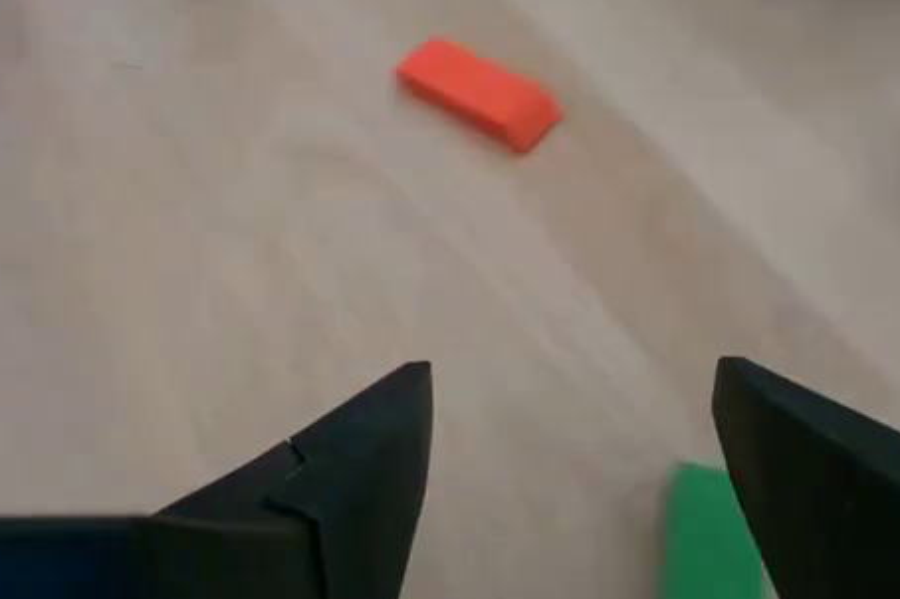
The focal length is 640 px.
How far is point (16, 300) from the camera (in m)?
0.145
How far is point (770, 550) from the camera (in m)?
0.088
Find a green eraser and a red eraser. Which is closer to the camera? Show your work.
Green eraser: pixel (716, 548), depth ~ 12.9 cm
Red eraser: pixel (478, 90), depth ~ 18.6 cm
Compare the depths: 12.9 < 18.6
Closer to the camera: green eraser
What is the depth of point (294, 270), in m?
0.156
